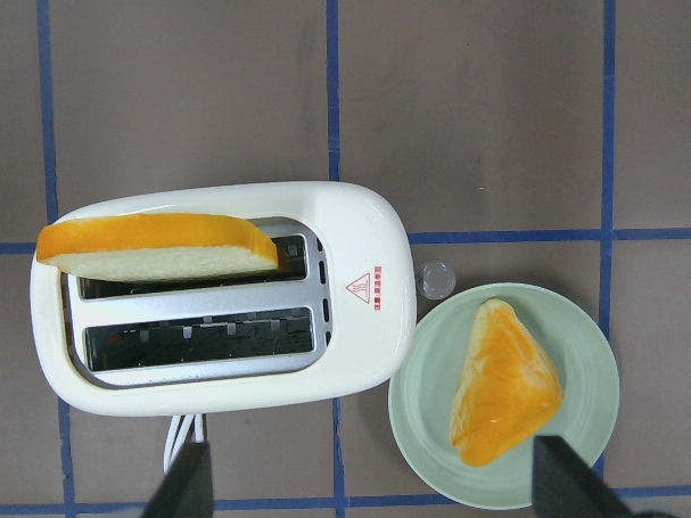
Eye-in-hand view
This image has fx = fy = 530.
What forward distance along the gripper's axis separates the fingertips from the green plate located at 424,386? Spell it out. Thirty centimetres
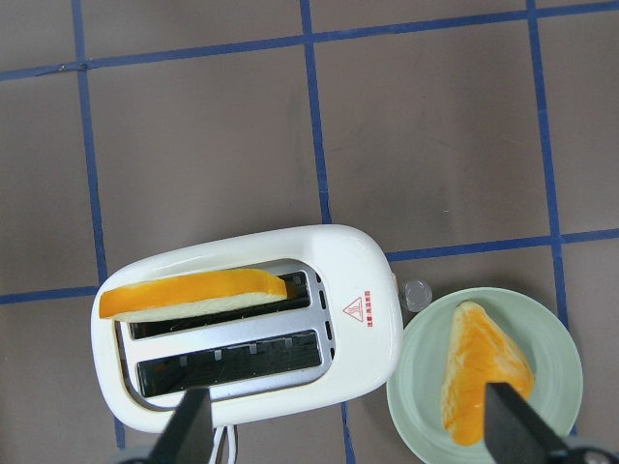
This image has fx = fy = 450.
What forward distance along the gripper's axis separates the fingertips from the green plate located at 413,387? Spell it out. Thirty centimetres
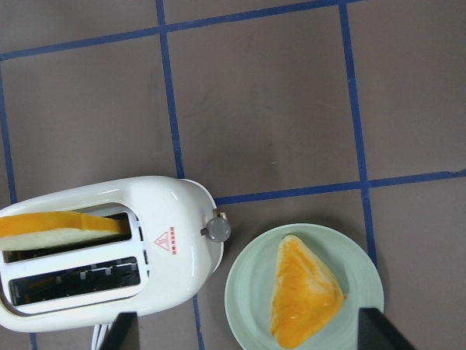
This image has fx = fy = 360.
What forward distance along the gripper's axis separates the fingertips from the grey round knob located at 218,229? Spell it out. Eighteen centimetres
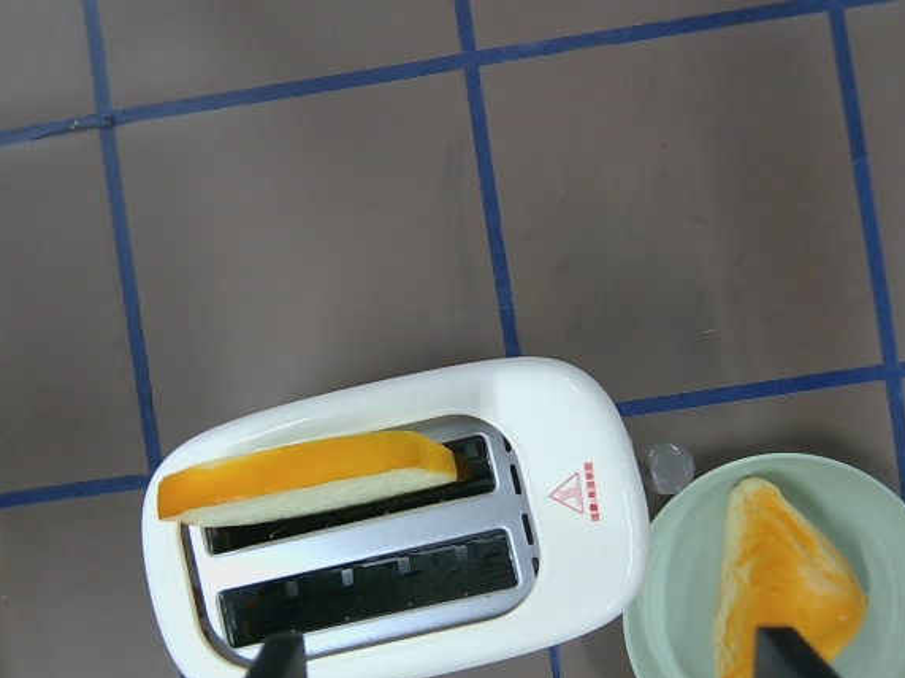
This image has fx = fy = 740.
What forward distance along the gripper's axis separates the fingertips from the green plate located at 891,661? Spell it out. Twenty-nine centimetres
